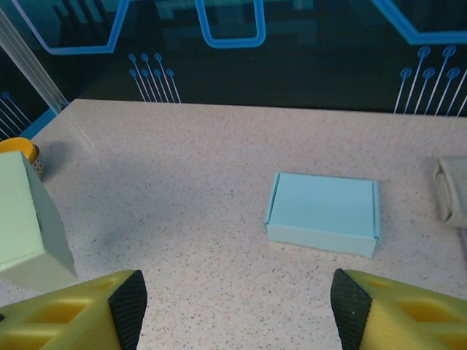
1. If the beige cloth at x=449, y=175 swapped spots with whatever lies at the centre of the frame, would the centre item head left or right?
Right.
2. Which way, right or left, should you tell someone standing in front of the camera and facing it to turn so the beige cloth at x=449, y=175 is straight ahead?
Left.
